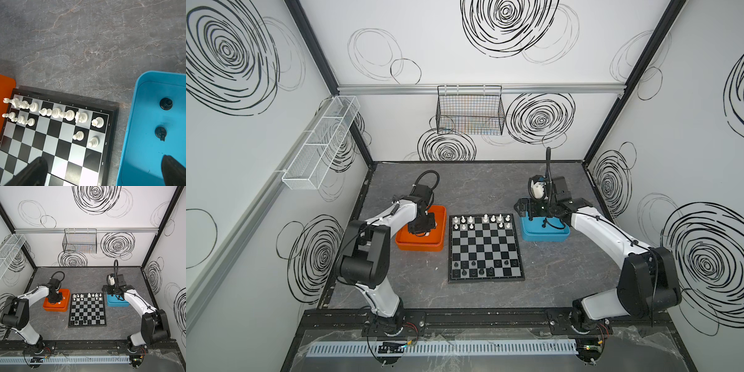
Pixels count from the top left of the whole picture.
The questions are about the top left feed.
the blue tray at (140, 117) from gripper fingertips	13.8 cm.
